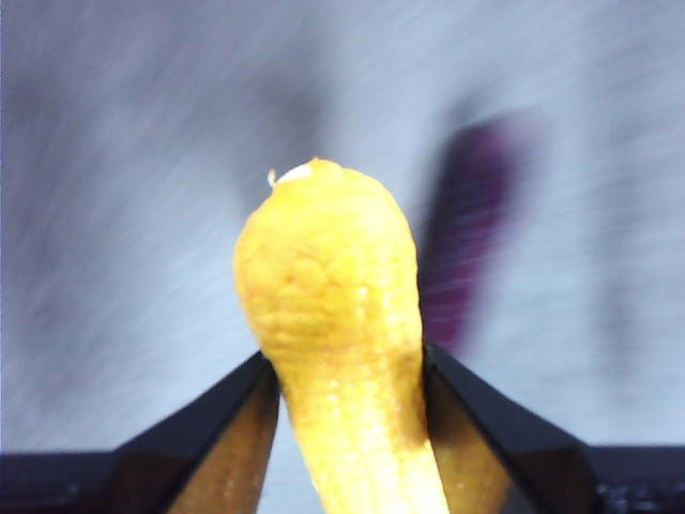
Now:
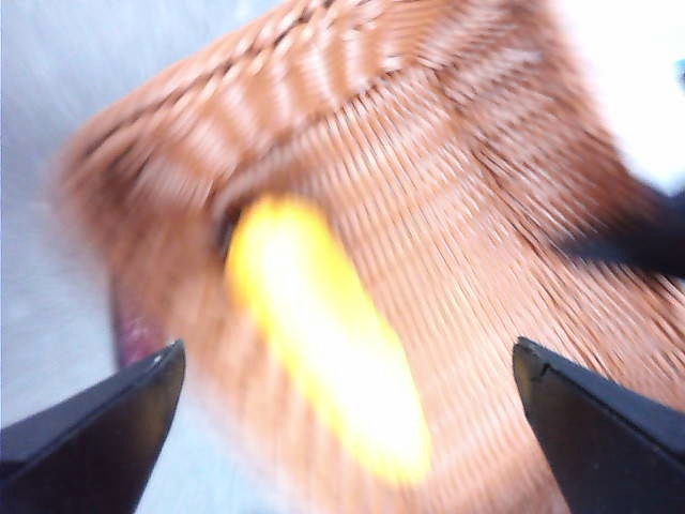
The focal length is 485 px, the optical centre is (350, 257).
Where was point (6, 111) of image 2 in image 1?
[365, 20]
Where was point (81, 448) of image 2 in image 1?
on the gripper
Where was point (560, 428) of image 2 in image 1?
on the gripper
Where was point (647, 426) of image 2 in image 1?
on the gripper
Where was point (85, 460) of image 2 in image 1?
on the gripper
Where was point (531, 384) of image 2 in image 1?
on the gripper
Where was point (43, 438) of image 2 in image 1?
on the gripper
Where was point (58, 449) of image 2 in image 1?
on the gripper
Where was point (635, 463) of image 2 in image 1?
on the gripper
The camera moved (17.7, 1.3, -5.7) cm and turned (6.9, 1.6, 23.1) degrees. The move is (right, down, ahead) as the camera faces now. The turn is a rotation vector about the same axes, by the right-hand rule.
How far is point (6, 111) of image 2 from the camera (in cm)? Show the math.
Same point in image 1: (365, 20)
Lens distortion: small
Without the rotation = (365, 20) rotated by (-6.9, -1.6, -23.1) degrees = (273, 102)
Shift in x = 273 − 6 = 267 px
Pixels from centre = 273 − 350 = -77 px
Depth = (focal length × move right − pixels from centre × move ahead) ÷ shift = (485 × 17.7 − (-77) × (-5.7)) ÷ 267 = (8584.5 − 438.9) ÷ 267 = 8145.6 ÷ 267 = 30.5 cm
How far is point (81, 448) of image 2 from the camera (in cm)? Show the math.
Same point in image 1: it moves with the camera, so can't triangulate
Estimated depth ≈ 8.5 cm
